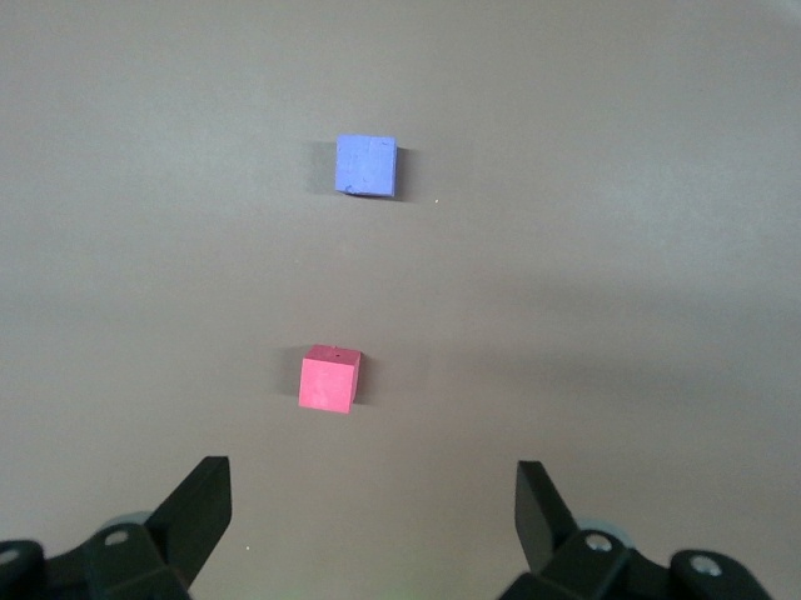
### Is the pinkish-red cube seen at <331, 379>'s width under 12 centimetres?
Yes

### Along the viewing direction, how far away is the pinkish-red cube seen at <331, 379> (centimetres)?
It's 55.4 centimetres away.

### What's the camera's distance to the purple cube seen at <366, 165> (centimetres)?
The depth is 51.1 centimetres.

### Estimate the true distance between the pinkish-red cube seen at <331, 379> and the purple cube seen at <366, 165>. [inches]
roughly 9.4 inches

